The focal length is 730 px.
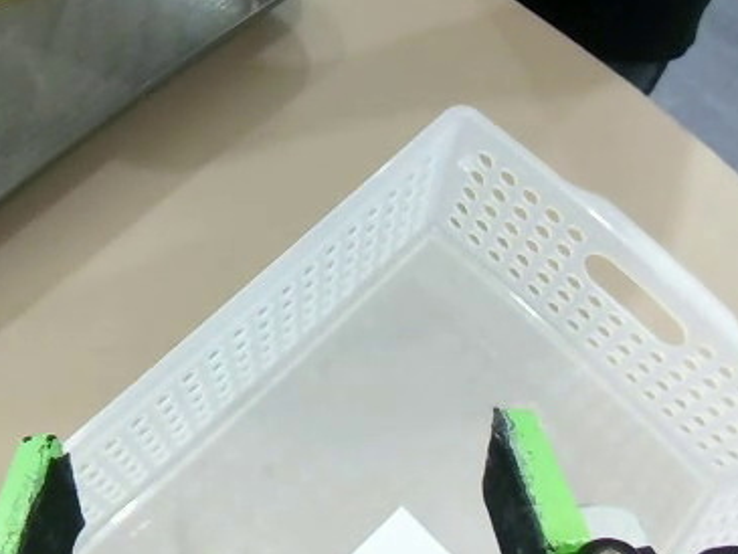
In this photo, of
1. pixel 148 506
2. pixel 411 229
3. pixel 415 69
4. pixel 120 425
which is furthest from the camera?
pixel 415 69

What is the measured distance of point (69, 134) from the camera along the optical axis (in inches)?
13.90

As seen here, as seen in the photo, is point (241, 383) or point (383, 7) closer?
point (241, 383)

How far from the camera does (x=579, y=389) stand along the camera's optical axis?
1.089ft

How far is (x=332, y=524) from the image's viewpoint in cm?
29.3

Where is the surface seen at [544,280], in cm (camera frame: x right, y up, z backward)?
(8.0, -0.1, -32.7)

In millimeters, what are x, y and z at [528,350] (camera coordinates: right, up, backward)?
(75, -34, -337)

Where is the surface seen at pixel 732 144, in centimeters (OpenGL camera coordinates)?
(88.9, 31.4, -161.7)

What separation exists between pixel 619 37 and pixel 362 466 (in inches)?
15.29

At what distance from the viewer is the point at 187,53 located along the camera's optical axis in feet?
1.172

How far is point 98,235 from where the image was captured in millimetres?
335

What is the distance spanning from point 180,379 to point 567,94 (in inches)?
10.95

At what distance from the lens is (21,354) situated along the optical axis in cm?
30.4

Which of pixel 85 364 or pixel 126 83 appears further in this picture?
pixel 126 83

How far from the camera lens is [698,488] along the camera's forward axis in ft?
1.042

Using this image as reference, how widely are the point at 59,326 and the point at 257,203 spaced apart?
0.112 m

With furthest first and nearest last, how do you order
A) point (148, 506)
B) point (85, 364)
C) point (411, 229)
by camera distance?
point (411, 229) > point (85, 364) > point (148, 506)

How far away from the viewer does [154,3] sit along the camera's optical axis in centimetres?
39.8

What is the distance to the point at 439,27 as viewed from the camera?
1.370ft

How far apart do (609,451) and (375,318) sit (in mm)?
126

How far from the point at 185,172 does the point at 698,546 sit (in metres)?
0.302

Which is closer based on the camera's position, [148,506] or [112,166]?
[148,506]

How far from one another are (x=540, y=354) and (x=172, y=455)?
17.2cm
